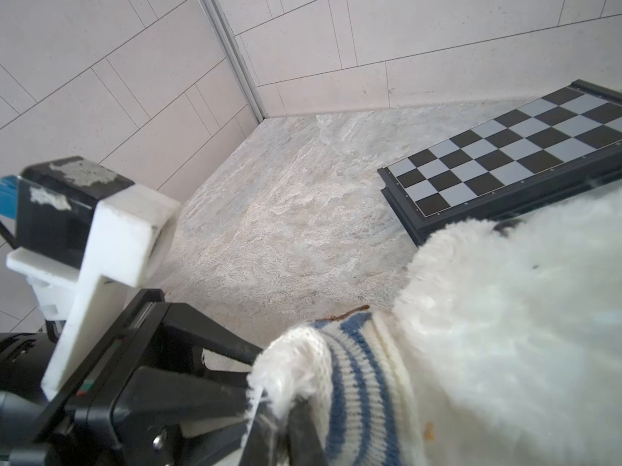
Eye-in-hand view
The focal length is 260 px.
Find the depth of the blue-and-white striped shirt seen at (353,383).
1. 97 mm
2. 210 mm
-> 1
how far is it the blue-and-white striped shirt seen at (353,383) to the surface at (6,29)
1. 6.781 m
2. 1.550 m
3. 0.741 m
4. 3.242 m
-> 3
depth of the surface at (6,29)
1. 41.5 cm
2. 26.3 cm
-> 1
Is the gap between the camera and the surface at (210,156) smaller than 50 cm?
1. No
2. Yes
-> 1
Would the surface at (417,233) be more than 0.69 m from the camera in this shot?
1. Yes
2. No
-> 2
